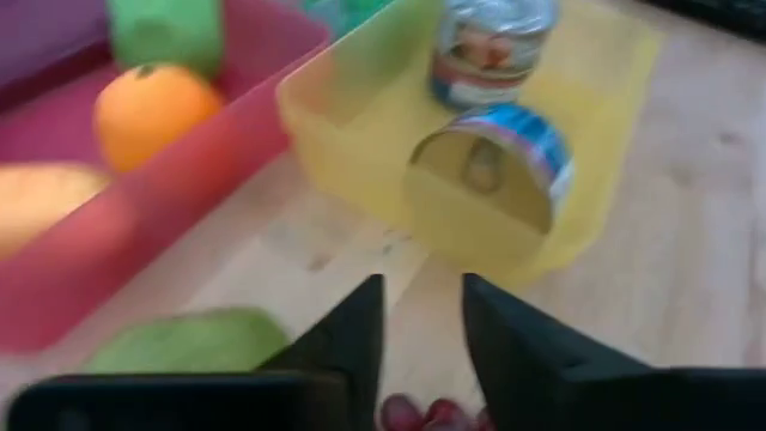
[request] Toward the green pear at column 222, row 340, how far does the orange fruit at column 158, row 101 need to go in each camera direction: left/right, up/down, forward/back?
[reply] Right 44 millimetres; down 118 millimetres; back 26 millimetres
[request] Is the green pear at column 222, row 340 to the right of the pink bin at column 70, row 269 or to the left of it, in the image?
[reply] Right
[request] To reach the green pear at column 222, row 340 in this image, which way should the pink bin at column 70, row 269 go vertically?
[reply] Down
